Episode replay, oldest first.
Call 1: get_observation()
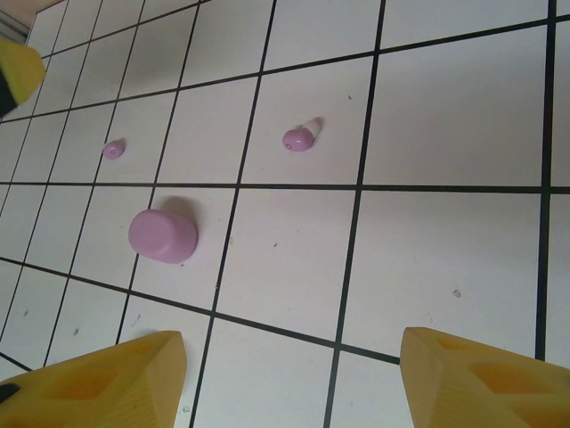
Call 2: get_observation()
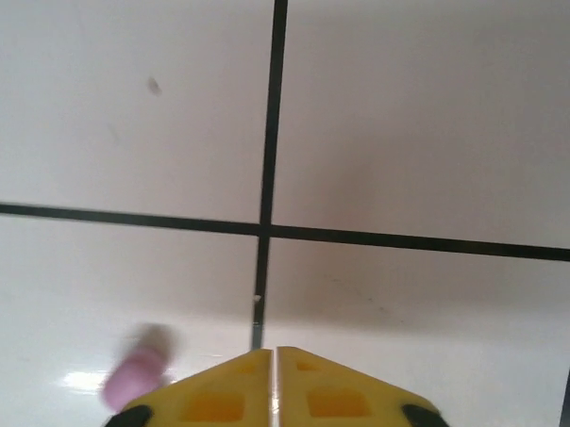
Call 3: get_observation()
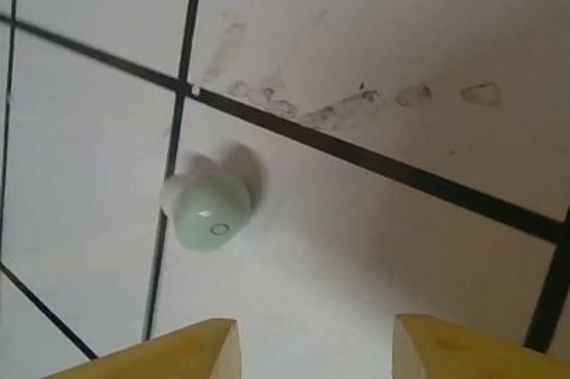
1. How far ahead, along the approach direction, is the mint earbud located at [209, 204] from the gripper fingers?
1.5 inches
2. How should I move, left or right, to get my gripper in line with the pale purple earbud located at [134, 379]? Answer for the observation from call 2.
left
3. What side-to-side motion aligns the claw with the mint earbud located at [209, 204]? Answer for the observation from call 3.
left: 0.9 inches
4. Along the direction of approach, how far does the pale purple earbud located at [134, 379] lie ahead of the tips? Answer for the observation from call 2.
0.8 inches
